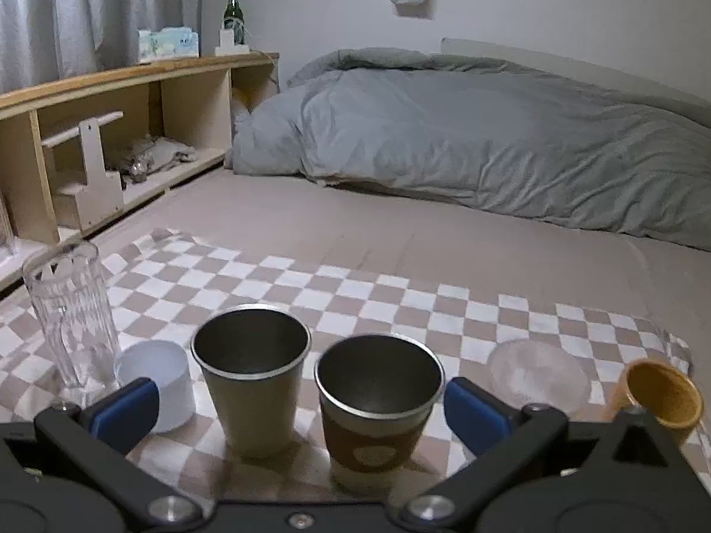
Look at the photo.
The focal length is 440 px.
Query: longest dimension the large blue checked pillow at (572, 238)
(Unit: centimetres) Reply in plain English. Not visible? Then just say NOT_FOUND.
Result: NOT_FOUND
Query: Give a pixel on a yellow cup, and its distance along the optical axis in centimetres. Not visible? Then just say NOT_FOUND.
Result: (658, 400), 23 centimeters
